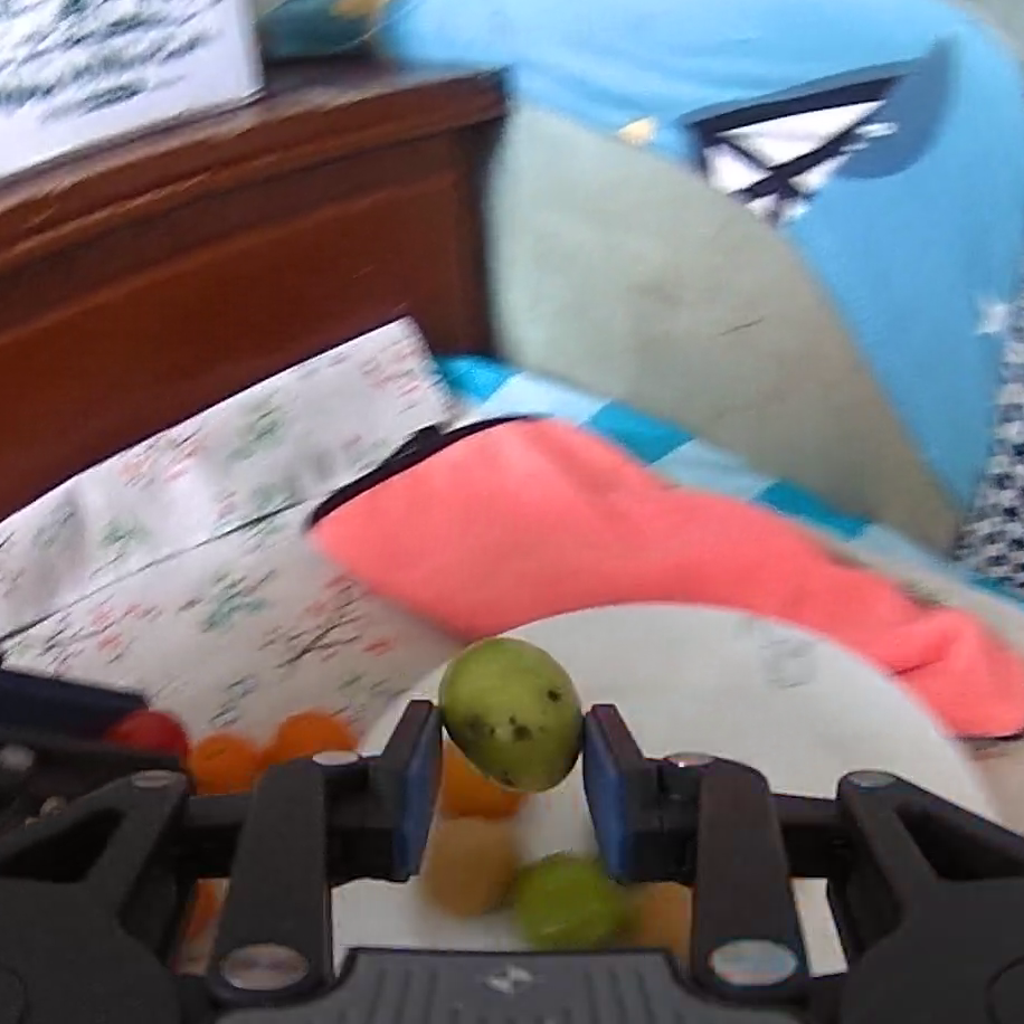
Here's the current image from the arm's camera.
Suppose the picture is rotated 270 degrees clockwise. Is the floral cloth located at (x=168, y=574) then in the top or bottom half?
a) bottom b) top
a
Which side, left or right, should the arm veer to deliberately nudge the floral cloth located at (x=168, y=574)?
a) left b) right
a
